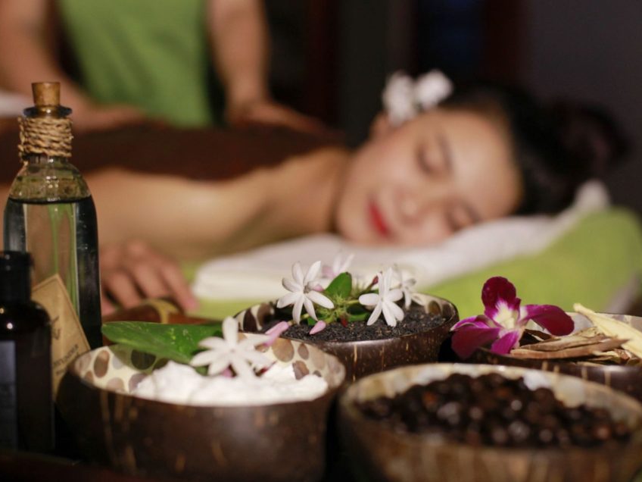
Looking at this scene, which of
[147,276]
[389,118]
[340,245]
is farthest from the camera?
[389,118]

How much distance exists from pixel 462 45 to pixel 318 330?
3.34 metres

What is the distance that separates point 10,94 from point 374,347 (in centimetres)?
185

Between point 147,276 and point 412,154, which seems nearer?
point 147,276

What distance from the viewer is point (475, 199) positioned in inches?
73.2

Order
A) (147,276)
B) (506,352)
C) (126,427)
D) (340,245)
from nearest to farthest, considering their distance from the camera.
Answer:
(126,427) → (506,352) → (147,276) → (340,245)

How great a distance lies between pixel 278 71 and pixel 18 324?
3.19 meters

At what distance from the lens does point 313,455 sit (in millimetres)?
538

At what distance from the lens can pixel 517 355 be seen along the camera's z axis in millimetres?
639

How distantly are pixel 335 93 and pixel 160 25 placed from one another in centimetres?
145

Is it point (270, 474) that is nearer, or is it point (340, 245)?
point (270, 474)

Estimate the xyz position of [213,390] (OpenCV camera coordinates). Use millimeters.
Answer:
(-74, 103, 535)

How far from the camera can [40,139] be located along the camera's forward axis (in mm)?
624

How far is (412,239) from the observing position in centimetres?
180

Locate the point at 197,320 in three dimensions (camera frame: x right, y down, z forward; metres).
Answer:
(-0.15, 0.10, 0.94)

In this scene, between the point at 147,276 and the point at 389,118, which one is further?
the point at 389,118

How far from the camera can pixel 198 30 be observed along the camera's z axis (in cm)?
247

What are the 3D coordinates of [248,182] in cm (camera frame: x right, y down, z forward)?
(-15, -12, 166)

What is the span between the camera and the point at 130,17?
2403 millimetres

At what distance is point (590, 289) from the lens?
5.67 feet

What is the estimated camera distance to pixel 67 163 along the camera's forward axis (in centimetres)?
65

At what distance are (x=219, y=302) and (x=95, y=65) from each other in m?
1.45

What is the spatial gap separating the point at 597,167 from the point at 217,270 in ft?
4.96
